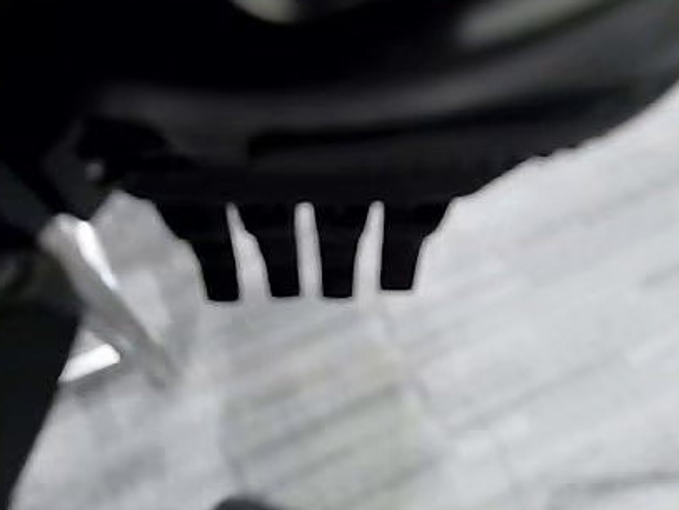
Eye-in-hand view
- the surface at 621,360 camera range: 63.3 centimeters.
- camera-to-surface at 50,340 distance: 6.4 centimeters.
- the surface at 181,430 depth estimate: 56.0 centimeters.
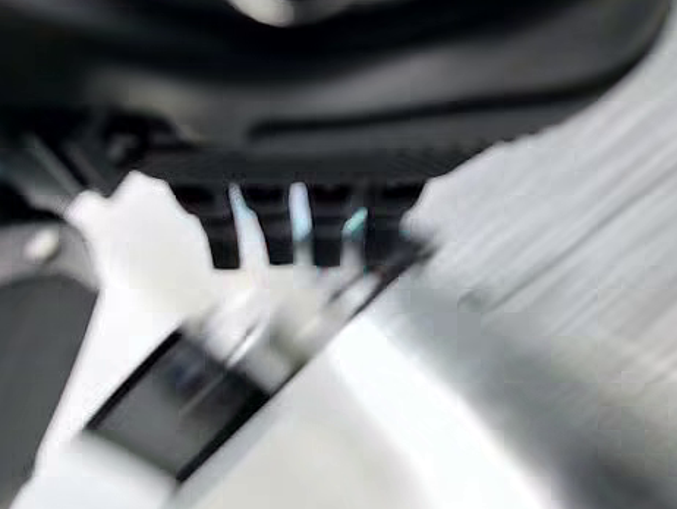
- the surface at 62,198 camera range: 7.7 centimeters.
- camera-to-surface at 172,188 distance: 10.1 centimeters.
- the surface at 265,163 depth estimate: 7.4 centimeters.
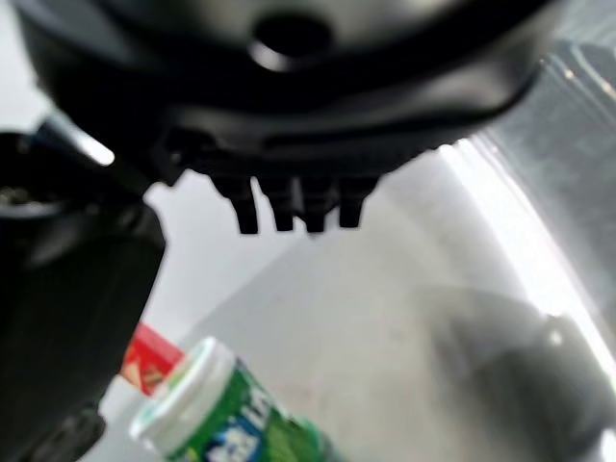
- the surface at 159,224 camera range: 7.1 centimeters.
- camera-to-surface at 341,149 distance: 6.3 centimeters.
- the surface at 321,206 depth estimate: 14.3 centimeters.
